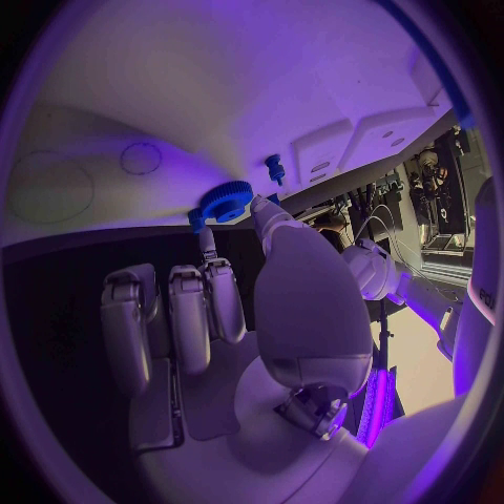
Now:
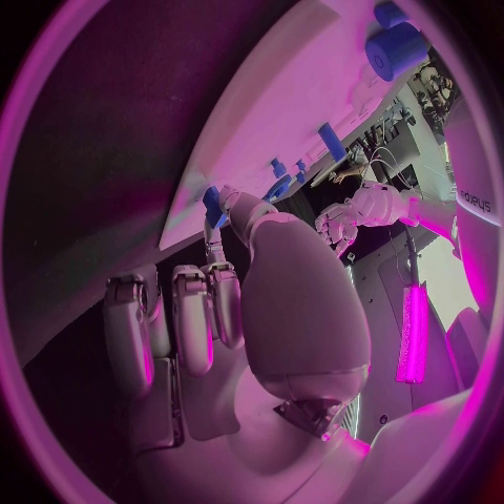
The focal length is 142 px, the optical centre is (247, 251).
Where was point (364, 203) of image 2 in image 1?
[364, 268]
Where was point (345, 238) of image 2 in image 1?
hidden
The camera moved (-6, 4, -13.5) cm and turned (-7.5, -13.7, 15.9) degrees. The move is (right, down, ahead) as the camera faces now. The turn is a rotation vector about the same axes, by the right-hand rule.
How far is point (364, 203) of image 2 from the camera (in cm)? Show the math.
In image 1: (364, 268)
Lens distortion: too large to triangulate
Depth ≈ 28.8 cm
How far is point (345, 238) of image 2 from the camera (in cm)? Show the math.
In image 1: hidden, so can't triangulate
Depth ≈ 34.1 cm
